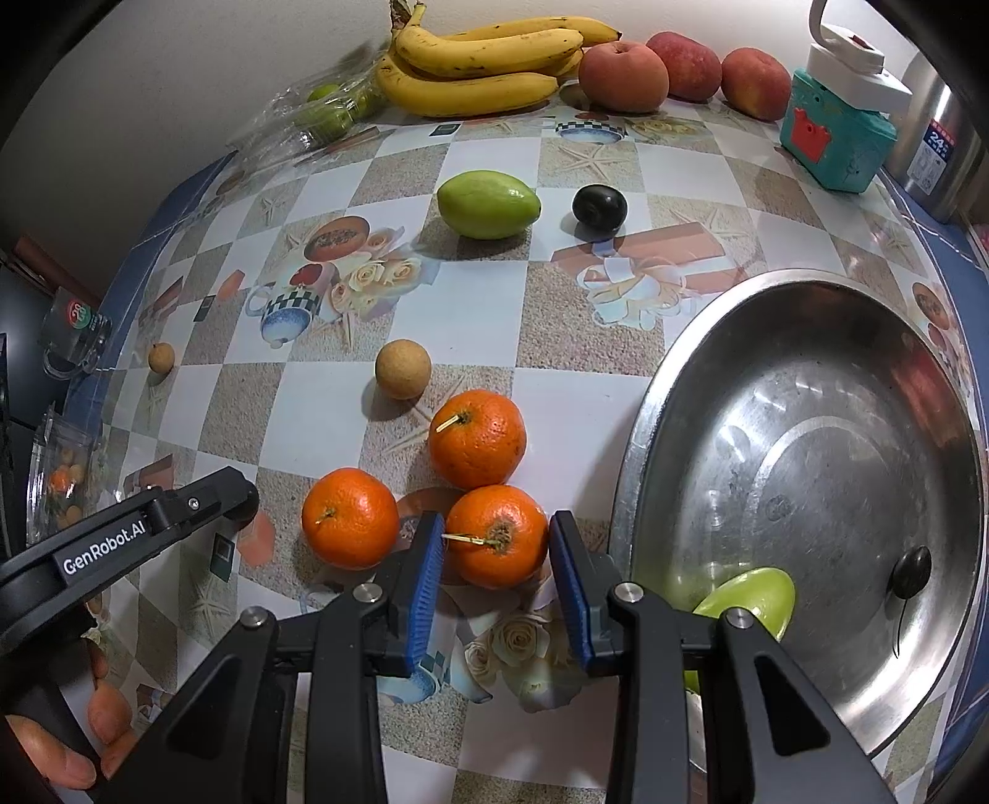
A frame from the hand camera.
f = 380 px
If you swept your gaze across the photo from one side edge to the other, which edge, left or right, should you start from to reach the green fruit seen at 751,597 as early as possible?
right
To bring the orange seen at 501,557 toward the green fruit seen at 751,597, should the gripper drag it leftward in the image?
no
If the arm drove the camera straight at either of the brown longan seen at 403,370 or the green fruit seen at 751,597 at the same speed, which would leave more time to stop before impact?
the brown longan
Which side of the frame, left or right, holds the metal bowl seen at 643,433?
right
